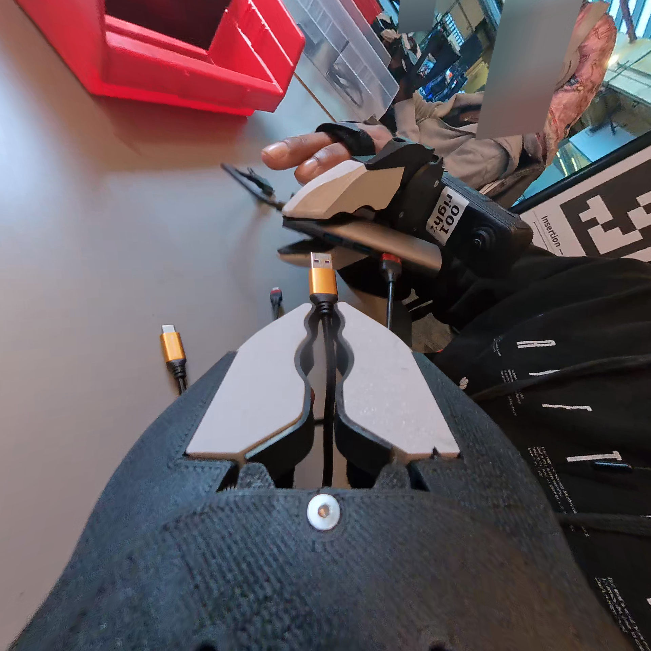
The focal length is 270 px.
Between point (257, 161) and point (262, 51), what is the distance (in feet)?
0.390

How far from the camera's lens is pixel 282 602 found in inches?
1.57

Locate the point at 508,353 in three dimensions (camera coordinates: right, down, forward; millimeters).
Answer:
(202, 31, 302)

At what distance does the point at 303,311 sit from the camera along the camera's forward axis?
11.7 cm

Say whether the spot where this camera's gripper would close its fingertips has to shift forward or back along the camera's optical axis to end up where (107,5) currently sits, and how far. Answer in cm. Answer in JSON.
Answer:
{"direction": "forward", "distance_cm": 10.1}

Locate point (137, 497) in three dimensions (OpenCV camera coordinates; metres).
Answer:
(-0.038, 0.035, 0.055)

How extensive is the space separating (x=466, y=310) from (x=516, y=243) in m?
0.251

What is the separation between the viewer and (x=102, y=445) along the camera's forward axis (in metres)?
0.144

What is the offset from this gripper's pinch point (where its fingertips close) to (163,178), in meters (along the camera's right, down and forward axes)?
(-0.137, -0.116, 0.088)

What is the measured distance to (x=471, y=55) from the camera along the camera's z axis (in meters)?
4.007

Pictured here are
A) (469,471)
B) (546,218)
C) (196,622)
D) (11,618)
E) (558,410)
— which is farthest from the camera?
(546,218)

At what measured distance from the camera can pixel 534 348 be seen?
0.294 meters

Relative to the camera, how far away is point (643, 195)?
495 mm

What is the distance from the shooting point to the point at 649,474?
0.199m

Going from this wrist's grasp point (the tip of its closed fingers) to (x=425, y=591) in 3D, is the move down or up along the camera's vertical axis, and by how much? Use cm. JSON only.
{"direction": "down", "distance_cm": 4.9}

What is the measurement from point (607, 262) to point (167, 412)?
45.4cm

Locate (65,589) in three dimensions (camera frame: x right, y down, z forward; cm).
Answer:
(-4.2, 4.2, 4.4)

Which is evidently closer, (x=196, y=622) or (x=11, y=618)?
(x=196, y=622)

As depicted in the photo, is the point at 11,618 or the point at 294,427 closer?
the point at 294,427

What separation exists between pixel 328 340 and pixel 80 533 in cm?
14.6

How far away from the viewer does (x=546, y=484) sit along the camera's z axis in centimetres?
22.1

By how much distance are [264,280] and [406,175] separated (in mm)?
150

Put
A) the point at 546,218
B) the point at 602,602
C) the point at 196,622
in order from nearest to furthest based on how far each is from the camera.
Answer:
the point at 196,622 < the point at 602,602 < the point at 546,218

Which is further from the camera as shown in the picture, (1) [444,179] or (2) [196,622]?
(1) [444,179]

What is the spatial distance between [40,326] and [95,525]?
0.486 feet

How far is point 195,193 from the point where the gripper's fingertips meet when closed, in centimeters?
19.3

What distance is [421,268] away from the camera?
18.7 cm
